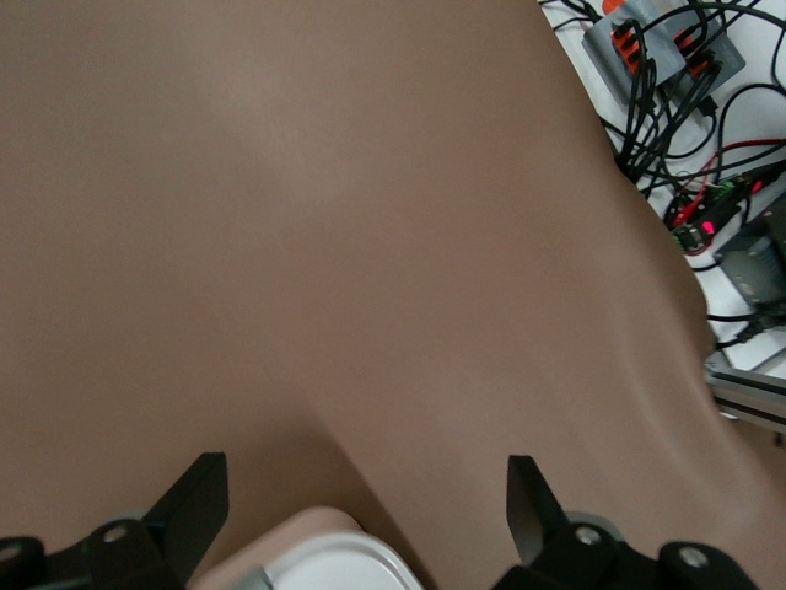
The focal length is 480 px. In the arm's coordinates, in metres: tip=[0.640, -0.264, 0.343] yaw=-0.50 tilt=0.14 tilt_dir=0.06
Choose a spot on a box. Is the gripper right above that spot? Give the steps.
Box: at (326, 559)
Spot straight below the gripper: (348, 355)
Gap right in the picture ≈ -0.023 m
Gap up in the picture ≈ -0.137 m
Picture right, in the arm's axes = (cos(yaw), sin(yaw)) = (cos(-0.50), sin(-0.50)) = (0.878, -0.479)
Picture up, in the arm's axes = (-sin(yaw), cos(yaw)) = (0.479, 0.878)
Move = gap right × picture right + gap up × picture up = -0.023 × (0.878, -0.479) + (-0.137) × (0.479, 0.878) = (-0.086, -0.109) m
Target = tip + move = (0.640, -0.264) + (-0.086, -0.109) = (0.554, -0.373) m
Distance to move = √((-0.086)² + (-0.109)²) = 0.139 m
Lined up (within 0.02 m)? 0.139 ≥ 0.02, so no
